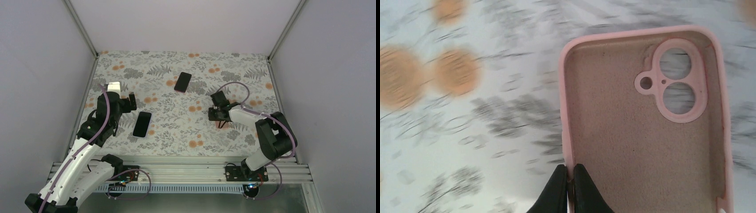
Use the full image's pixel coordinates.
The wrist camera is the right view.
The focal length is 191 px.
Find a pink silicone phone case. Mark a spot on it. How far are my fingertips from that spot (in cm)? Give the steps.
Where the fingertips would meet: pixel (572, 175), depth ~ 9.5 cm
Pink silicone phone case: pixel (646, 128), depth ~ 10.0 cm
Forward = object depth - fingertip depth = 10.0 - 9.5 = 0.5 cm
Right of the fingertips ~ 3.9 cm
Down from the fingertips ~ -2.3 cm
Distance = sqrt(forward**2 + right**2 + down**2) = sqrt(0.5**2 + 3.9**2 + (-2.3)**2) = 4.6 cm
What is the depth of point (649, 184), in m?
0.100
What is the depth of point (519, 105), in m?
0.108
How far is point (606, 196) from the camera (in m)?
0.101
